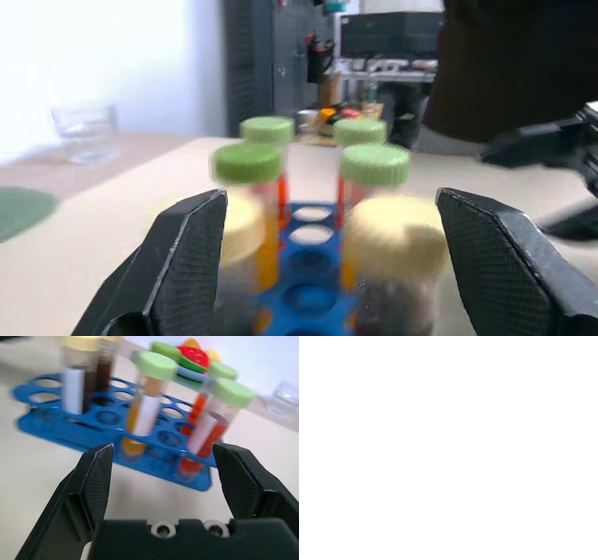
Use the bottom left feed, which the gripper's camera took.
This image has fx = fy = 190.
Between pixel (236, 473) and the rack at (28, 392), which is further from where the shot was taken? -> The rack at (28, 392) sits farther back.
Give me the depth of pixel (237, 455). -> Around 7.8 centimeters.
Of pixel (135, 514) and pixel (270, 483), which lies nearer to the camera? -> Pixel (270, 483), it seems.
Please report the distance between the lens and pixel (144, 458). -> 22.1 centimeters, roughly.
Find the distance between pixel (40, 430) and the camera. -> About 21.1 centimeters.
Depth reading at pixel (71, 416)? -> Close to 18.3 centimeters.
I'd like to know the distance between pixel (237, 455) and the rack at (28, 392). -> They're about 20.9 centimeters apart.
